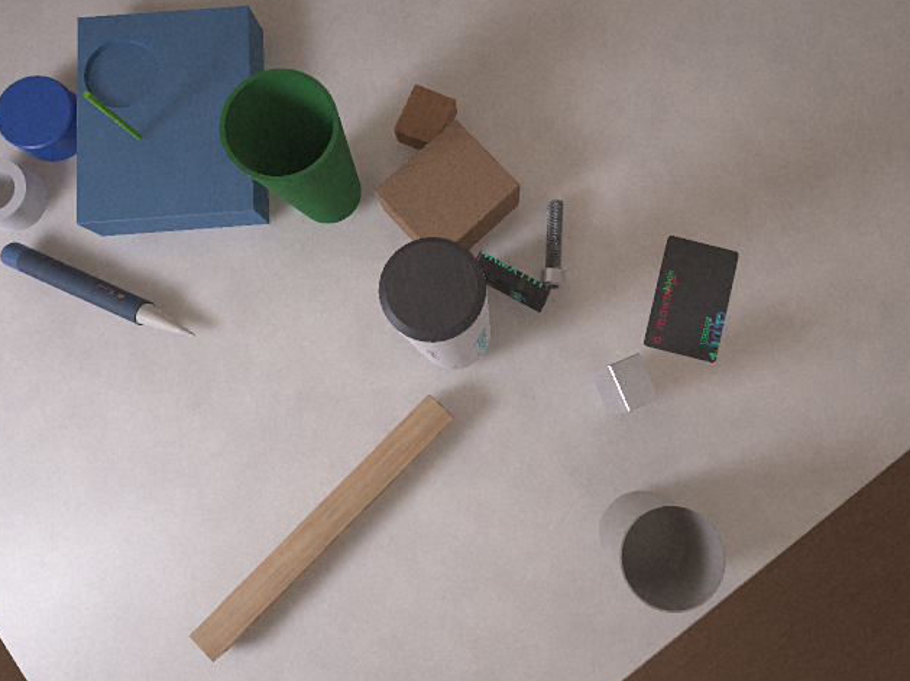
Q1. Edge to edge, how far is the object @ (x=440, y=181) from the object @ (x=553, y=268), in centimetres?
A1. about 2 centimetres

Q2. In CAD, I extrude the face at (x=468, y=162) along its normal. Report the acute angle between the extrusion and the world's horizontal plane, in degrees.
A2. about 90 degrees

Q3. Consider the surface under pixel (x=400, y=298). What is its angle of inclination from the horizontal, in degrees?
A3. about 0 degrees

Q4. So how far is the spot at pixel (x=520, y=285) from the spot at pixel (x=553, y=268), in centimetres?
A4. about 3 centimetres

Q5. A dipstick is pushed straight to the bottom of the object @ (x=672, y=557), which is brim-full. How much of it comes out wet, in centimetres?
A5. about 6 centimetres

